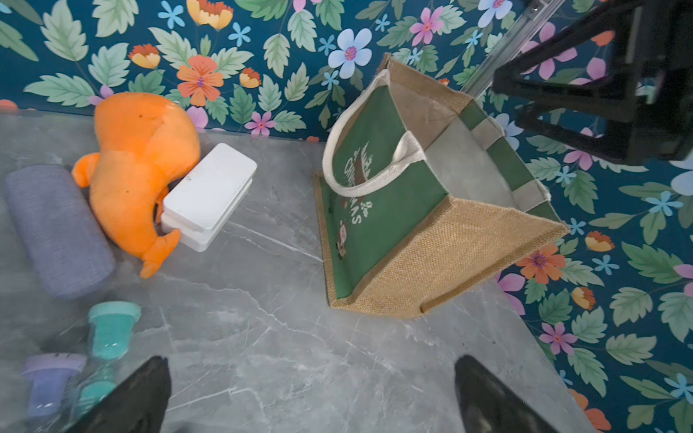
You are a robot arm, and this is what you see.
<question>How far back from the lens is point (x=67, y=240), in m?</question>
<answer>about 0.264 metres</answer>
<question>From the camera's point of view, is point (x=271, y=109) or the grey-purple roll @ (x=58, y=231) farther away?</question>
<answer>point (x=271, y=109)</answer>
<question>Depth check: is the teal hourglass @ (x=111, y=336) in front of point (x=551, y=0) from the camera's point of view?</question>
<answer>yes</answer>
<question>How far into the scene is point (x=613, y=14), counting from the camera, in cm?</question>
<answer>about 16.7 centimetres</answer>
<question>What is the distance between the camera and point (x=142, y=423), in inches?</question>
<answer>about 3.0 inches</answer>
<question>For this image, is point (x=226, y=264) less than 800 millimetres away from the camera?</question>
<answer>yes</answer>
